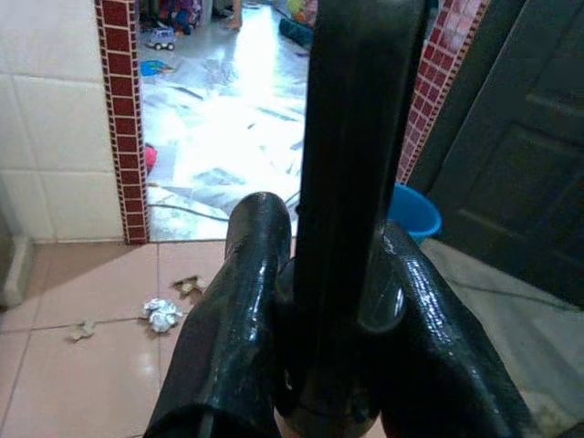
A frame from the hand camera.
camera-nearest of the spot at pixel (211, 225) and the spot at pixel (35, 220): the spot at pixel (35, 220)
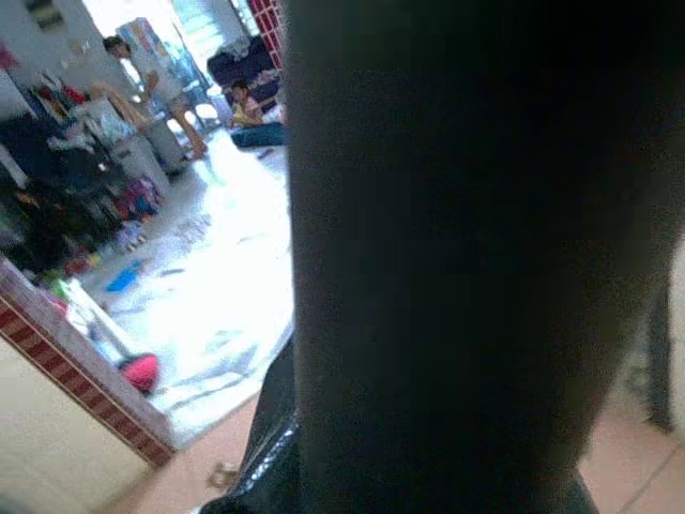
camera-nearest of the spot at pixel (660, 354) and the spot at pixel (210, 395): the spot at pixel (660, 354)
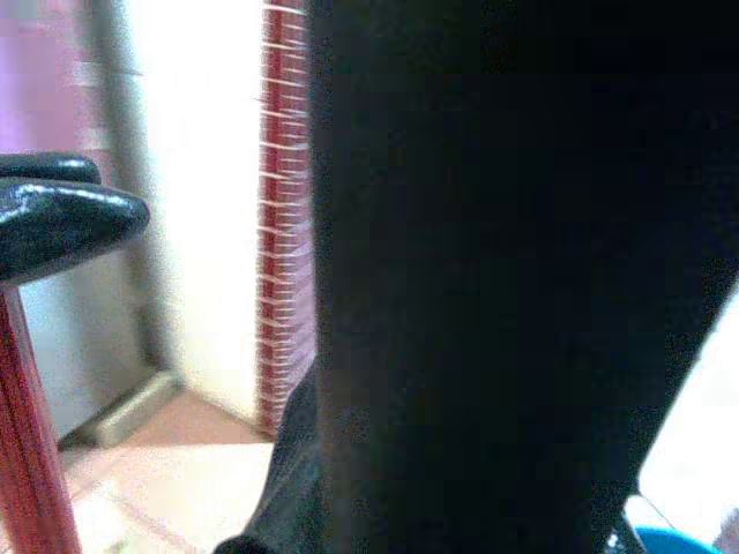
camera-nearest of the spot at pixel (245, 234) and the spot at pixel (82, 208): the spot at pixel (82, 208)
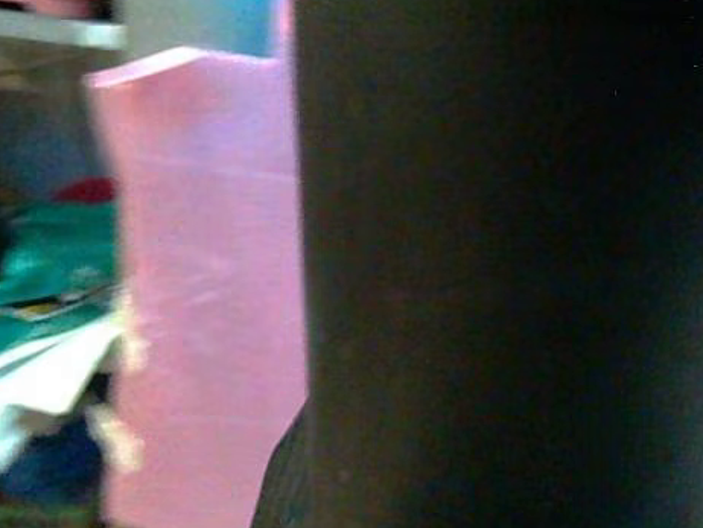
camera-nearest of the spot at pixel (200, 280) and the spot at pixel (612, 41): the spot at pixel (612, 41)
